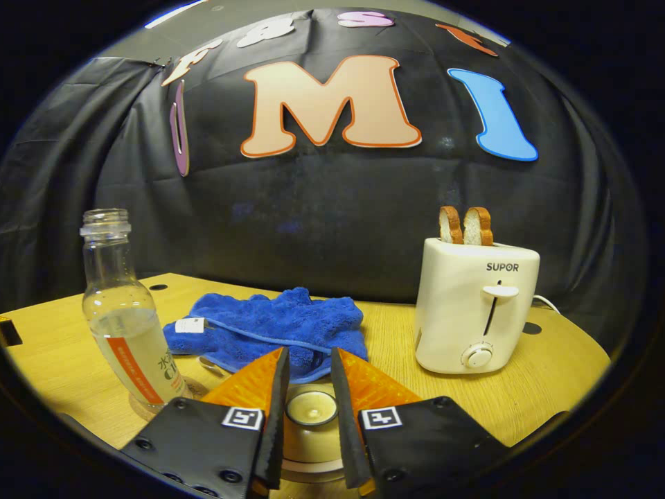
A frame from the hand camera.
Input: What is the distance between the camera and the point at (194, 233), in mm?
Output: 538 millimeters
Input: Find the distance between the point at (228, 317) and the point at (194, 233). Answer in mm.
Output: 377 millimeters
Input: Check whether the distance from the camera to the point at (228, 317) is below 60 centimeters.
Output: Yes
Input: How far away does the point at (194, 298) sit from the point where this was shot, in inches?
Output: 17.7 inches
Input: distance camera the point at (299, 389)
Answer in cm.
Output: 10.7 centimeters
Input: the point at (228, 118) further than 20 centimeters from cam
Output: Yes
